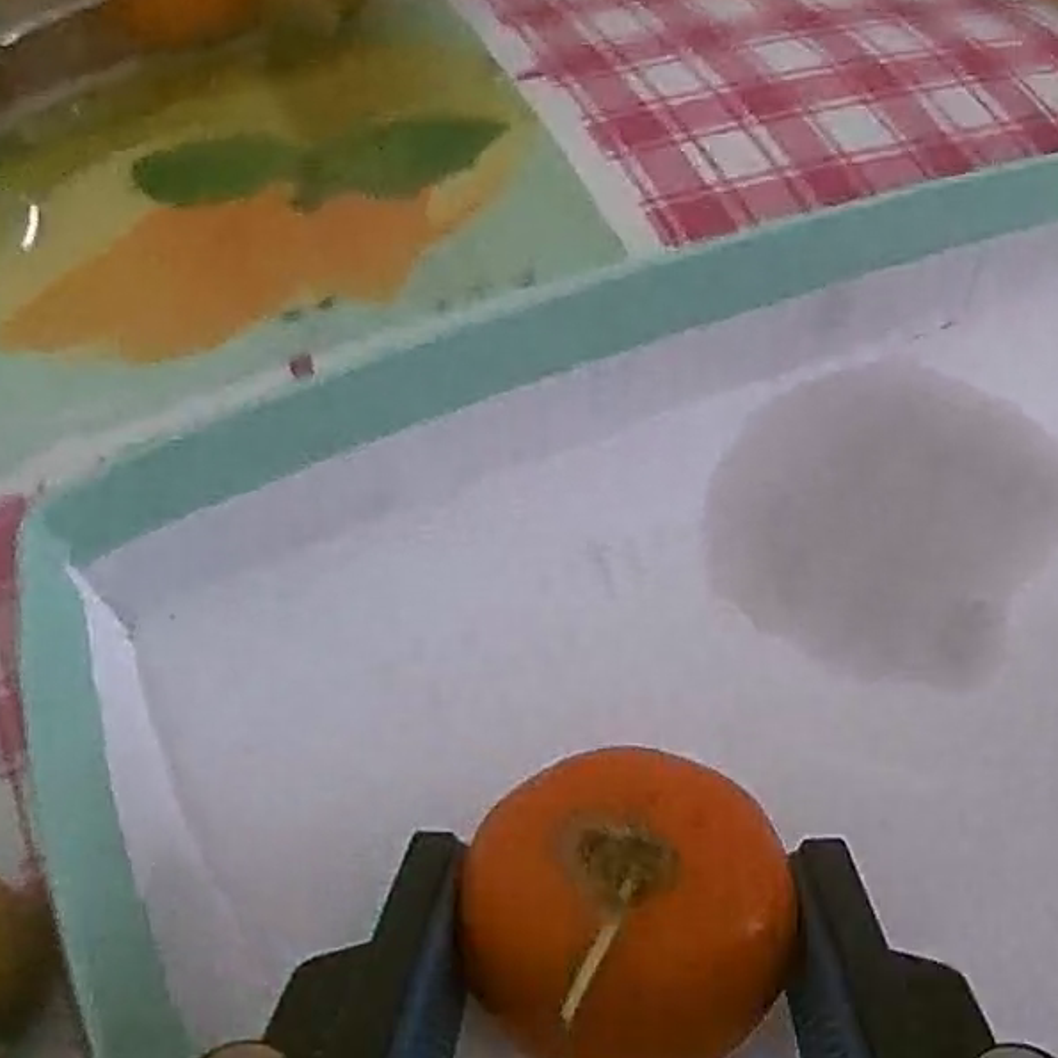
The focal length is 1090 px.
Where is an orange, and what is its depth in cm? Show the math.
Pixel: (630, 886)
Edge pixels: (459, 914), (795, 914)
Apparent size = 795 - 459 = 336 px
True size: about 3.2 cm
Distance from the camera = focal length * true size / apparent size = 1090 * 3.2 / 336 = 10.4 cm
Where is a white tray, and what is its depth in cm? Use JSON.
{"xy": [1035, 486], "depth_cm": 15.7}
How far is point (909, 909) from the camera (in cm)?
12.9
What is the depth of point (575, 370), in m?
0.14
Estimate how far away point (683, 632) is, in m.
0.14
